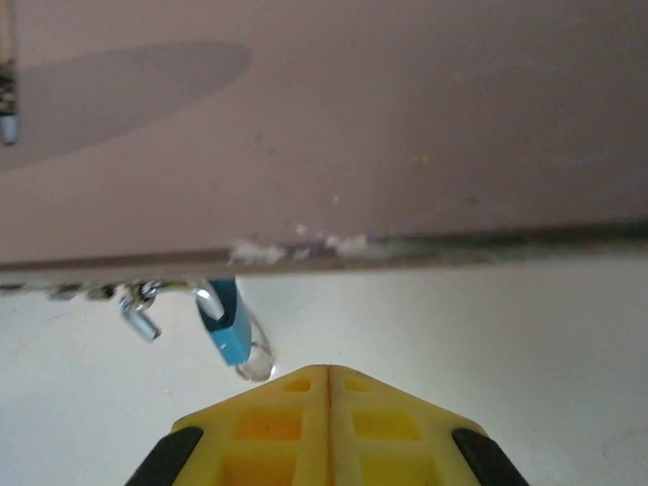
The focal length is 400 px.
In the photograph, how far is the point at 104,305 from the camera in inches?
6.54

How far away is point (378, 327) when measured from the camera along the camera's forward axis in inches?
4.87

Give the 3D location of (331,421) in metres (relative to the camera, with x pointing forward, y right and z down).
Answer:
(0.065, 0.002, 0.029)

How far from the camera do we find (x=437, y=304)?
11.6 centimetres

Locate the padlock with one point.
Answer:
[229,326]

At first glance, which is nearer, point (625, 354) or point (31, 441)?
point (625, 354)

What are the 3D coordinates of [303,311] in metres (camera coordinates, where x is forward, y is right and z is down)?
(0.133, -0.006, 0.023)

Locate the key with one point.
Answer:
(255, 361)

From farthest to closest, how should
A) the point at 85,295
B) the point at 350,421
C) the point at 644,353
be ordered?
the point at 85,295 > the point at 644,353 > the point at 350,421

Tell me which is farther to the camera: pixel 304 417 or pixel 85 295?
pixel 85 295

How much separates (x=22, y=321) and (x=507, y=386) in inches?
8.21

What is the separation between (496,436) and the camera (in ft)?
0.372

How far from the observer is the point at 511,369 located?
0.110 m

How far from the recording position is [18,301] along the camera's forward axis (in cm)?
18.7

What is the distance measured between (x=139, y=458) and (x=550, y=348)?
6.45 inches

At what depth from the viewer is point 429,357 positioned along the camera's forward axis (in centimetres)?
11.9

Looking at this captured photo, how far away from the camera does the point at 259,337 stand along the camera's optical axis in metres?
0.139

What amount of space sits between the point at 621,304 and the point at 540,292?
0.018 m

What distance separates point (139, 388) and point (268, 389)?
11.2 centimetres
